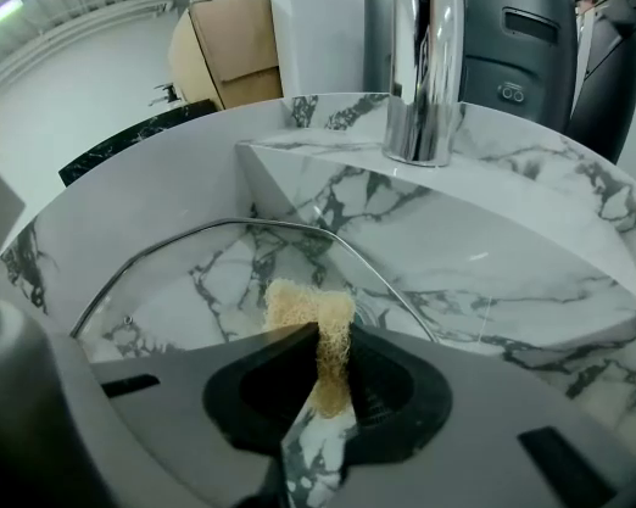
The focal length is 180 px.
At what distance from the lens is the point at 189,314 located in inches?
7.19

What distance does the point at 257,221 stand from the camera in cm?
26.8

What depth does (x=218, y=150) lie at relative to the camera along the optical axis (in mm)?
182

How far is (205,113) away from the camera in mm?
437

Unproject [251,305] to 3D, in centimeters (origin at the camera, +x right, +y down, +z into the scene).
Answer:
(-7.0, 5.5, 18.9)

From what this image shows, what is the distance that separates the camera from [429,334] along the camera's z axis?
0.145 metres

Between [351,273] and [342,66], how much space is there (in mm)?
734

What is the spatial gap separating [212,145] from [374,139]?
176mm

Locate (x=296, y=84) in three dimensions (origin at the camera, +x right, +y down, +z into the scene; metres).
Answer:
(-0.070, -0.498, 0.416)

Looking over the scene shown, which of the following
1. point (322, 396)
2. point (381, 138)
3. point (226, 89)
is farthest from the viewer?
point (226, 89)

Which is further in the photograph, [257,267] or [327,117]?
[257,267]

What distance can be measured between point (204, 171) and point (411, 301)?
0.252 metres

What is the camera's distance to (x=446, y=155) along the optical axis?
91 mm

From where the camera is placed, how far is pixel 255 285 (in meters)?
0.206

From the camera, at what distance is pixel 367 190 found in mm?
107

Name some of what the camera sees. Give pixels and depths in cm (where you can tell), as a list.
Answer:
- lid (182, 278): 21.9 cm
- chrome faucet (425, 42)
- tan scrub sponge (312, 312): 10.9 cm

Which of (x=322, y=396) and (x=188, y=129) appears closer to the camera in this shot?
(x=322, y=396)

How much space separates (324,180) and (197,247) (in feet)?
0.656
